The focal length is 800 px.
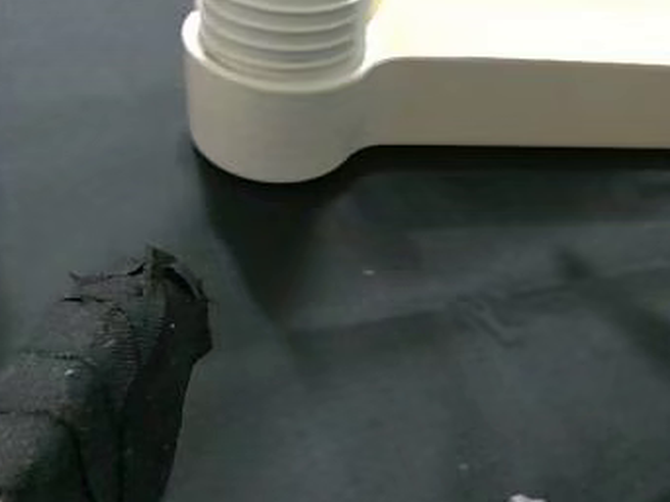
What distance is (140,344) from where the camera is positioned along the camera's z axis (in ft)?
0.273

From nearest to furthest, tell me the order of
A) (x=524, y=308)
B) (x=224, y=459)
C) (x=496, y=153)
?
1. (x=224, y=459)
2. (x=524, y=308)
3. (x=496, y=153)

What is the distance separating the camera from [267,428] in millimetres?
171

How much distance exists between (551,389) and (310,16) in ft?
0.360

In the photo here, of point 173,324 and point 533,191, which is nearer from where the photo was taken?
point 173,324

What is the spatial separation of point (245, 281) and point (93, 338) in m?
0.120

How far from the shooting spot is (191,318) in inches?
3.90

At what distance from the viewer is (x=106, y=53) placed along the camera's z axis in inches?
10.17

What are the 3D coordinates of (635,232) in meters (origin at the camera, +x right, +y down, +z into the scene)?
(0.090, -0.006, 0.231)

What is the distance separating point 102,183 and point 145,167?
0.013 m

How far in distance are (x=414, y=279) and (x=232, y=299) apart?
0.047 m

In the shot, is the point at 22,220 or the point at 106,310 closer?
the point at 106,310

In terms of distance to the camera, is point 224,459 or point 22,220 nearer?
point 224,459

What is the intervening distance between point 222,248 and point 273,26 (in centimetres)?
5.8

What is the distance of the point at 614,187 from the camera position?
246mm

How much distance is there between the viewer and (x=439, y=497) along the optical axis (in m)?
0.163

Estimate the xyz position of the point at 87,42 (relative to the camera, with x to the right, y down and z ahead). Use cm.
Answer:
(-8.1, -6.8, 26.3)

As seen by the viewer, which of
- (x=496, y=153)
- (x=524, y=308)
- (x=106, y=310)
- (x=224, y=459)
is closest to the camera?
(x=106, y=310)

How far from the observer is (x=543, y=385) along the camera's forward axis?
0.609 feet

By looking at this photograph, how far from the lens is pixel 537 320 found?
20.0 centimetres

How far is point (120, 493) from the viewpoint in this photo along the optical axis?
0.079 metres

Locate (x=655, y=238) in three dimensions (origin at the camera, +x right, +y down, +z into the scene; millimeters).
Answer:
(96, -4, 231)
